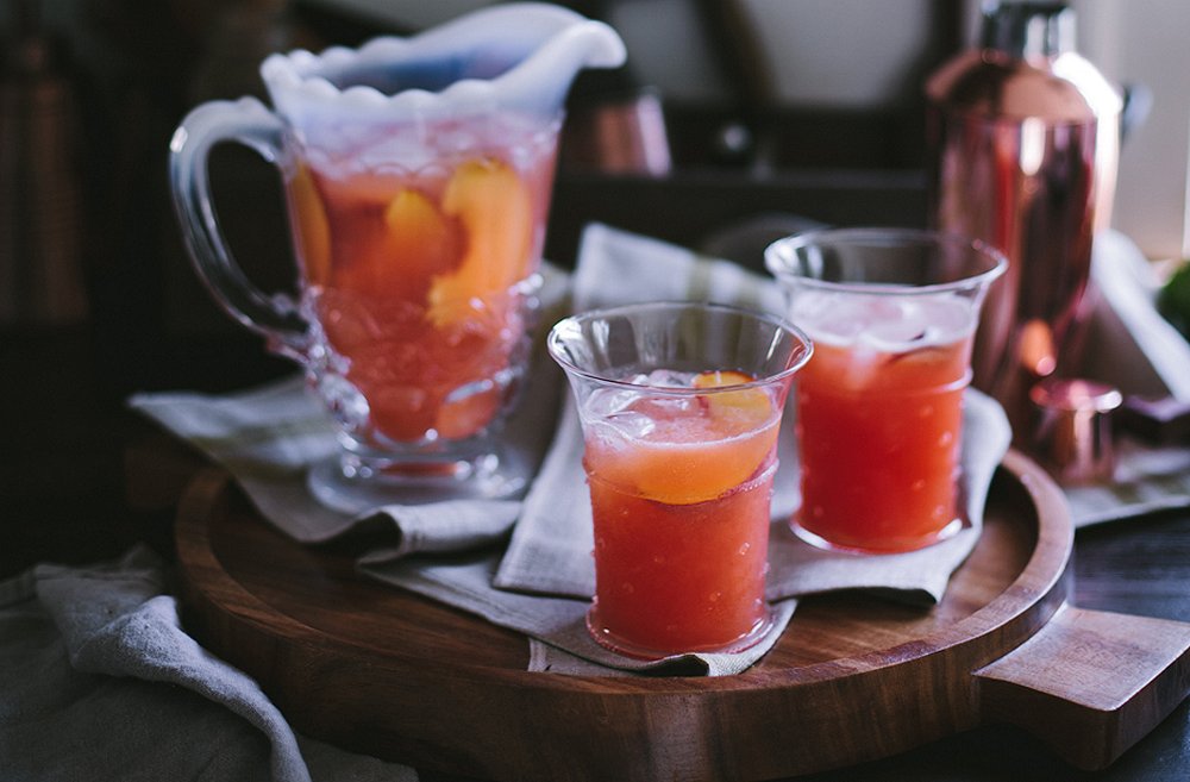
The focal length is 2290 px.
distance the peach slice garnish at 683,467 to the peach slice in pitcher at 486,236:
15.8 cm.
the peach slice garnish at 683,467 distance from lens:
76.3 cm.
the copper shaker lid at 1075,429 depth (from camera):
95.7 cm.
real distance the tall drinking glass at 680,467 to the copper shaker lid at 1075,429:
26.0 cm.
sensor-to-peach slice in pitcher at 486,236 distance:
87.6 cm.
the tall drinking glass at 680,467 camera distance:
76.3 cm.
the point at 744,413 distance from viewpoint:
76.8 cm.
